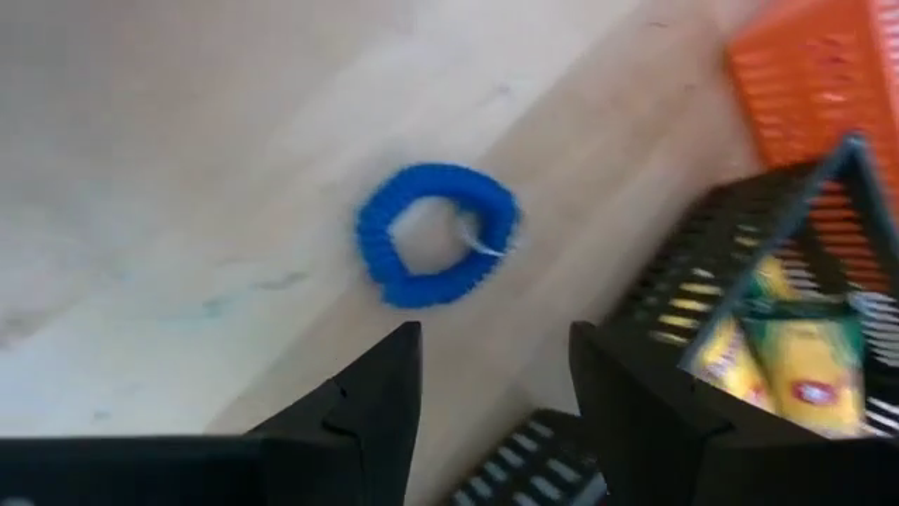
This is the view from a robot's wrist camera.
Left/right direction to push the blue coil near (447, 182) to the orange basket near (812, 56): right.
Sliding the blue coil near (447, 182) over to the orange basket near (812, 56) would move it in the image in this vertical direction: up.
